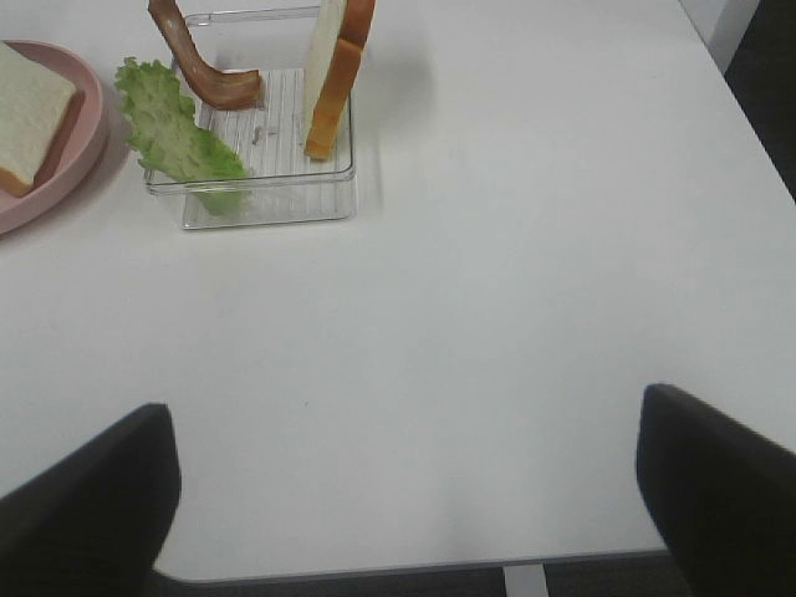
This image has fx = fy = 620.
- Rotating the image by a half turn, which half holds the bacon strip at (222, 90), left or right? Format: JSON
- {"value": "right"}
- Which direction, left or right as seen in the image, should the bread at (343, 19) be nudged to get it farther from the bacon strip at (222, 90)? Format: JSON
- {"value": "right"}
